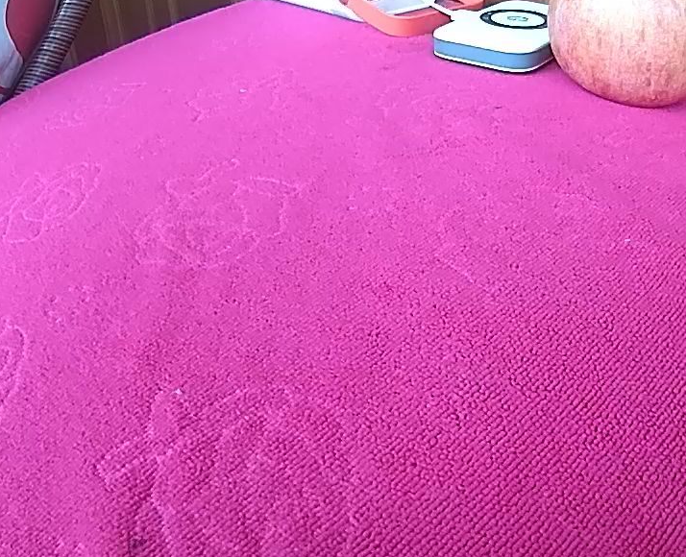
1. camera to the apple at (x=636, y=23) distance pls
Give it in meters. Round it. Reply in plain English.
Seen from the camera, the apple at (x=636, y=23) lies at a depth of 0.21 m.
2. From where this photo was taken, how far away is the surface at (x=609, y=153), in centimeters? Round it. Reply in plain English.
The surface at (x=609, y=153) is at a depth of 21 cm.
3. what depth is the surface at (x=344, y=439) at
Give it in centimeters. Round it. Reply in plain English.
The distance between the lens and the surface at (x=344, y=439) is 13 cm.
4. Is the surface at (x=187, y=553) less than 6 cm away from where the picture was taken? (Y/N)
N
